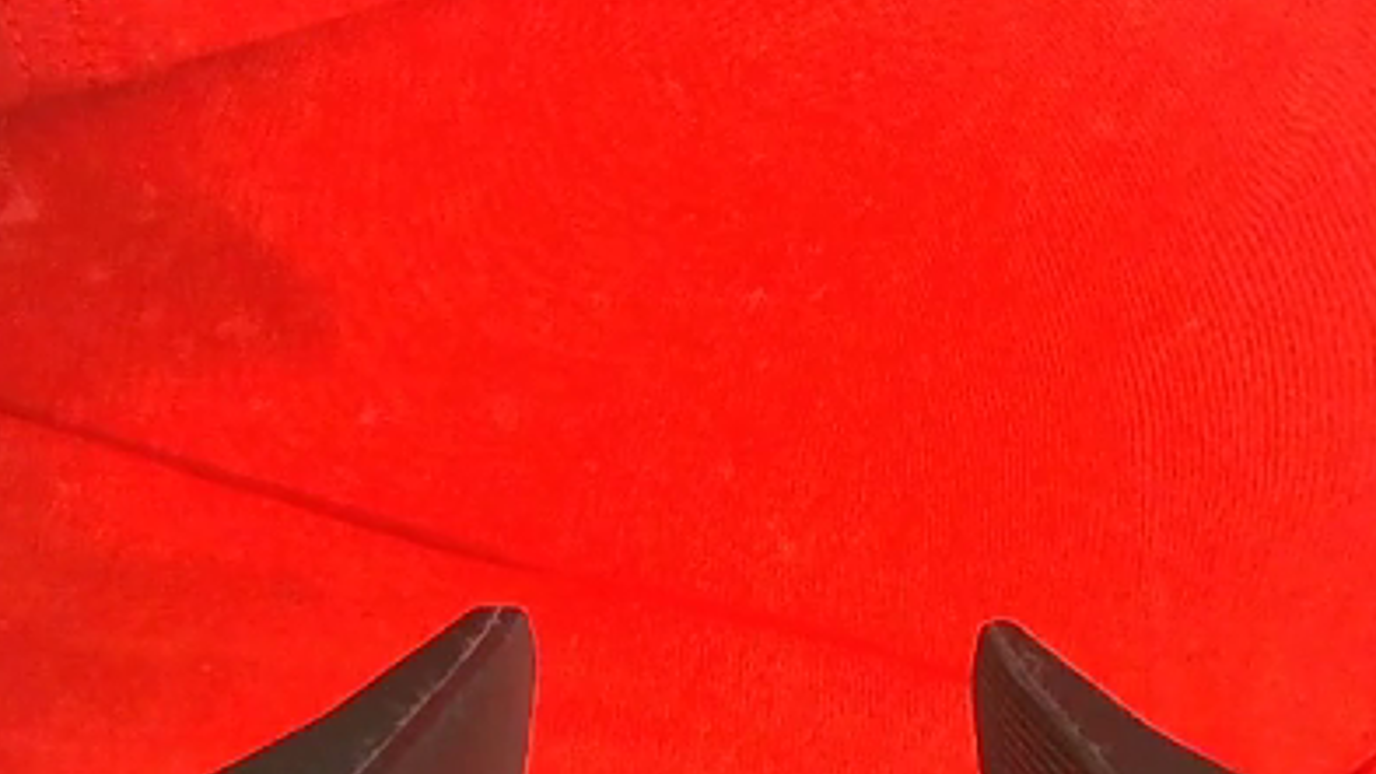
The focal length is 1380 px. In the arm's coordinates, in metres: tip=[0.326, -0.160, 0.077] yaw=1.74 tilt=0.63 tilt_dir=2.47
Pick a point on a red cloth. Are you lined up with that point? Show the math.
Red cloth: at (775, 159)
Going straight down, the gripper lands at: (548, 436)
Offset right in the picture ≈ 0.036 m
Offset up in the picture ≈ 0.037 m
Picture right, in the arm's axes = (cos(yaw), sin(yaw)) = (cos(1.74), sin(1.74)) = (-0.168, 0.986)
Picture up, in the arm's axes = (-sin(yaw), cos(yaw)) = (-0.986, -0.168)
Move = offset right * picture right + offset up * picture up = 0.036 * (-0.168, 0.986) + 0.037 * (-0.986, -0.168) = (-0.043, 0.029) m
New position = tip + move = (0.326, -0.160) + (-0.043, 0.029) = (0.283, -0.131) m
Length of the move = sqrt((-0.043)^2 + 0.029^2) = 0.052 m
Lined up (within 0.02 m)? 0.052 >= 0.02, so no
